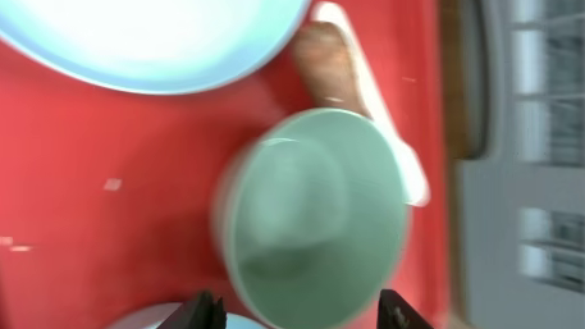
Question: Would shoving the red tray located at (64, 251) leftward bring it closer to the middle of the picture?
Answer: no

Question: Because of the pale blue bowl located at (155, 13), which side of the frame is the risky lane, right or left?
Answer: left

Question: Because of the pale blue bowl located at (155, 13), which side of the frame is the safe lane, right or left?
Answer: right

